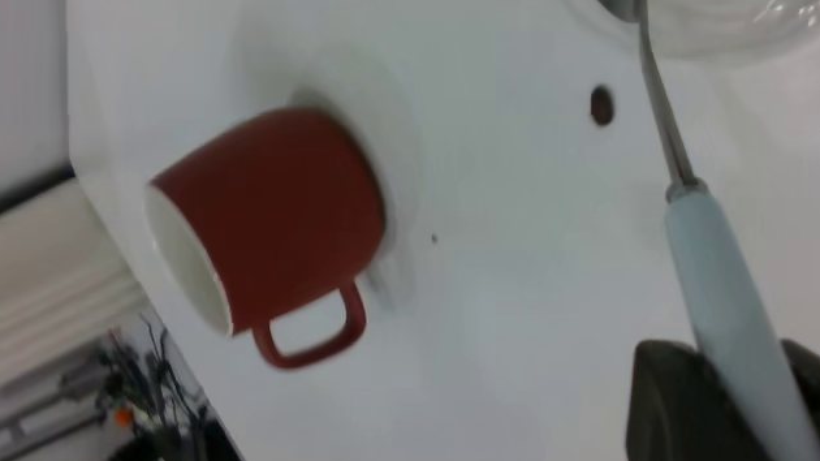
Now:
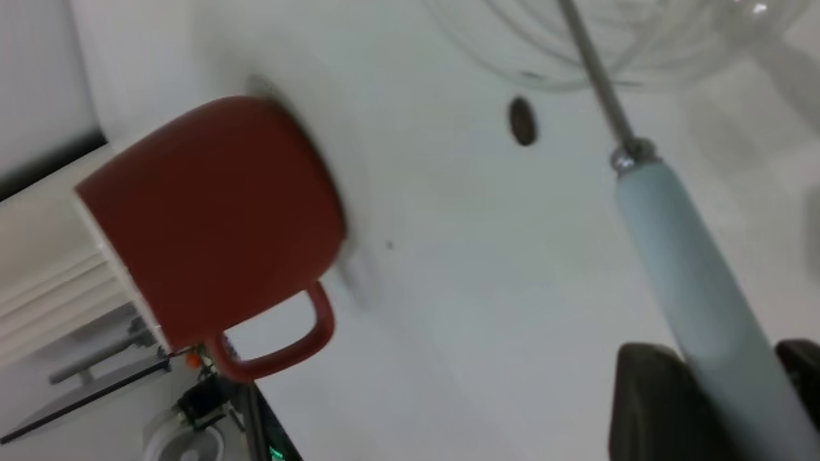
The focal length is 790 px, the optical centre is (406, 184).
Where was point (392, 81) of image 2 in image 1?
[466, 81]
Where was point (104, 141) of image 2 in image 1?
[72, 174]
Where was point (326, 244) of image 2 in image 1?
[370, 240]
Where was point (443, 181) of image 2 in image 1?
[507, 169]
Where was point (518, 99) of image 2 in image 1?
[601, 86]
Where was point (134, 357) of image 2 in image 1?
[66, 411]
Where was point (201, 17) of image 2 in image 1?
[247, 37]
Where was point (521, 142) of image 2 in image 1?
[598, 122]
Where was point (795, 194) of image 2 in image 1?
out of view
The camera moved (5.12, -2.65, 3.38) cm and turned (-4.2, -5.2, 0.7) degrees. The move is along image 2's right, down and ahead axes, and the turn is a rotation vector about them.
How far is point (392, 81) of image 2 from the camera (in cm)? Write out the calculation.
In image 1: (466, 81)
Lens distortion: small
With the camera's turn undone = (466, 81) rotated by (4.2, 5.2, -0.7) degrees = (538, 19)
Disparity in x = 538 − 392 = 146 px
Pixels from centre = 538 − 406 = 132 px
Depth = (focal length × move right − pixels from centre × move ahead) ÷ disparity = (790 × 5.12 − 132 × 3.38) ÷ 146 = (4044.8 − 446.16) ÷ 146 = 3598.64 ÷ 146 = 24.6 cm
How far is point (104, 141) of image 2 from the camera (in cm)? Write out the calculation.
In image 1: (72, 174)
Lens distortion: small
With the camera's turn undone = (72, 174) rotated by (4.2, 5.2, -0.7) degrees = (152, 121)
Disparity in x = 152 − 104 = 48 px
Pixels from centre = 152 − 406 = -254 px
Depth = (focal length × move right − pixels from centre × move ahead) ÷ disparity = (790 × 5.12 − (-254) × 3.38) ÷ 48 = (4044.8 − (-858.52)) ÷ 48 = 4903.32 ÷ 48 = 102.2 cm
